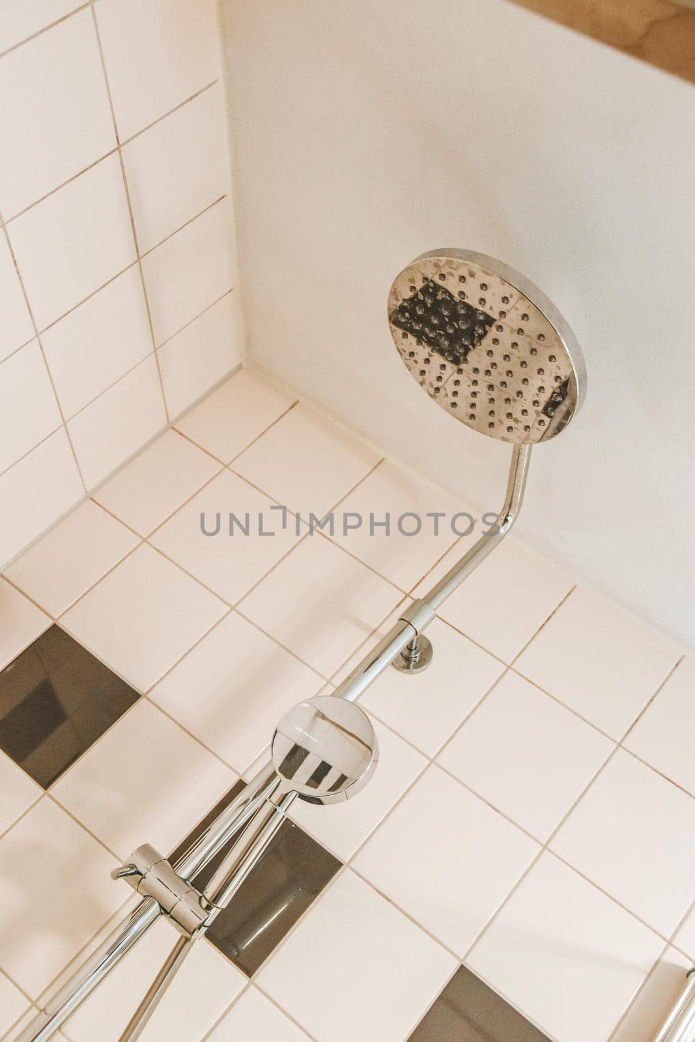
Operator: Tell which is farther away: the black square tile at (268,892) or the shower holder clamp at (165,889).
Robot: black square tile
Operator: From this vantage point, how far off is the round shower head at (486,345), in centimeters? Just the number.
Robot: 131.4
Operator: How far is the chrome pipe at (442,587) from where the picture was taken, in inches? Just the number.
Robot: 58.2
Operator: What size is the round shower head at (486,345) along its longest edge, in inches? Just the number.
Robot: 8.0
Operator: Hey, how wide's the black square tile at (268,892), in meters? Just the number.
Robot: 0.152
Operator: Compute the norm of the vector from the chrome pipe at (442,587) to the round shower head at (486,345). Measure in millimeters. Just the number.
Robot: 282
